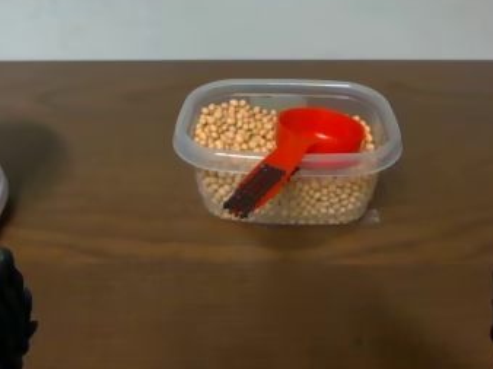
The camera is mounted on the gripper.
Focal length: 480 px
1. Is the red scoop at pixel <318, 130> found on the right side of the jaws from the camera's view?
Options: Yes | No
Yes
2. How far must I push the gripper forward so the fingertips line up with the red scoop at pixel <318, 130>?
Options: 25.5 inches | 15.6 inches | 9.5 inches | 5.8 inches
9.5 inches
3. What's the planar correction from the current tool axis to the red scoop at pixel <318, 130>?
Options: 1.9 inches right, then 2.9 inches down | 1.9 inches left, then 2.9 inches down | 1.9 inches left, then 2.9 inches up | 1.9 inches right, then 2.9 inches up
1.9 inches right, then 2.9 inches down
